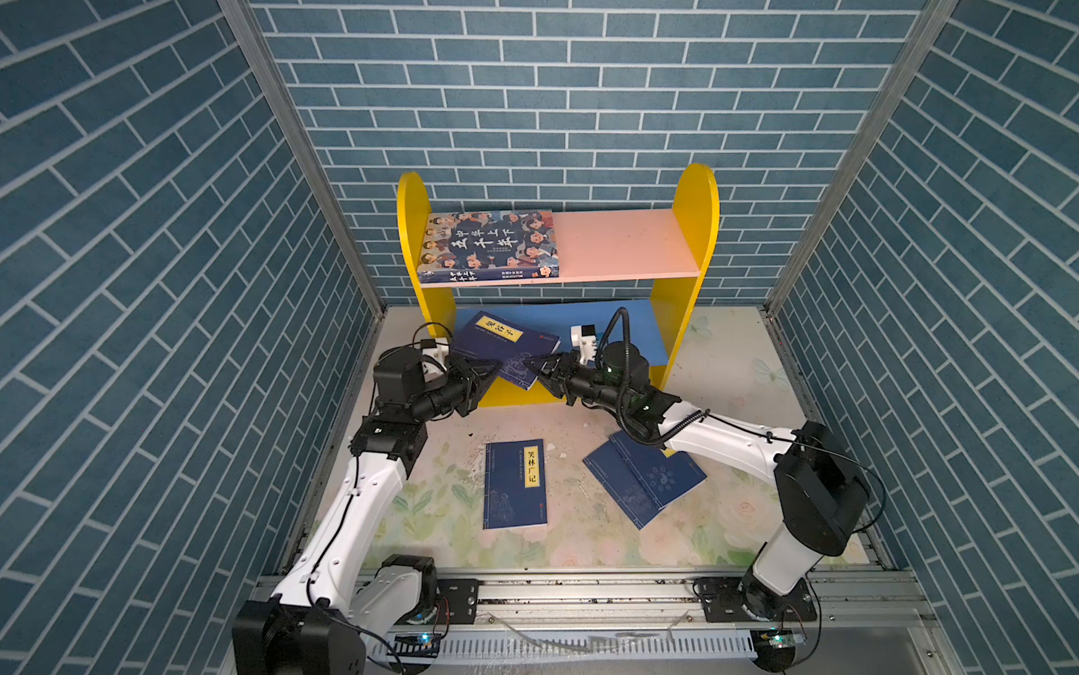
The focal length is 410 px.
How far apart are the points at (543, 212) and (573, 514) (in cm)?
61.4
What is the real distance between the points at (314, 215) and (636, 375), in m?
0.861
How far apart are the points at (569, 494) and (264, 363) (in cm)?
66.2
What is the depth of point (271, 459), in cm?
80.8
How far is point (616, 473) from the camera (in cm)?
90.5
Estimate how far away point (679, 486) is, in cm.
86.9
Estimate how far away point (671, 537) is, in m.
0.831
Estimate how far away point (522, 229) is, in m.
0.769
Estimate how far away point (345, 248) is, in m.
1.089
